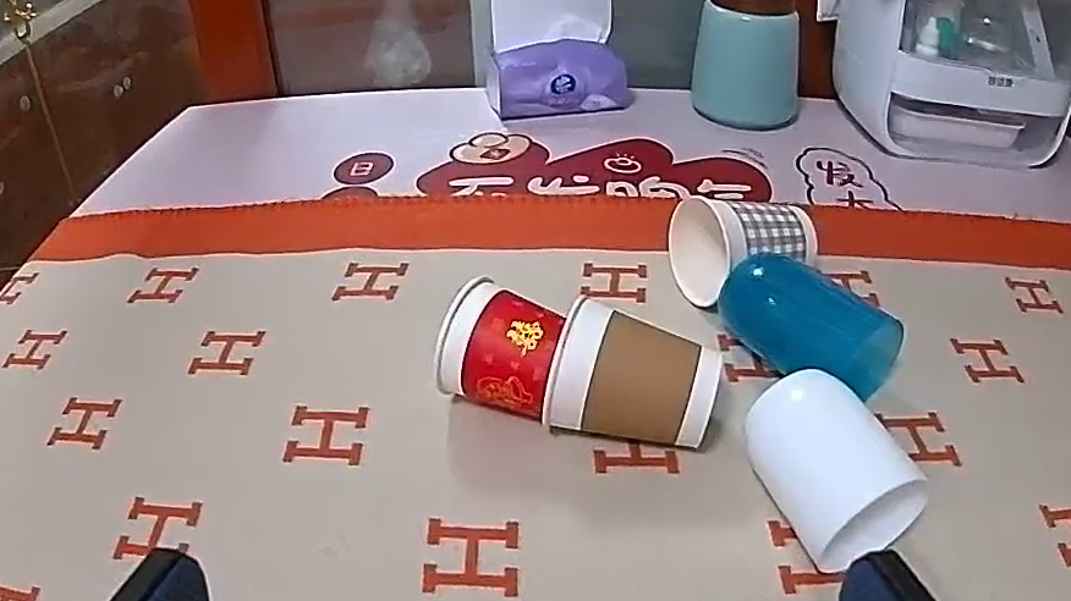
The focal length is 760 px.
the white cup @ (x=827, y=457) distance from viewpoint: 12.9 inches
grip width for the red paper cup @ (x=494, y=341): 2.4 inches
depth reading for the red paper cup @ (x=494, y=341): 15.5 inches
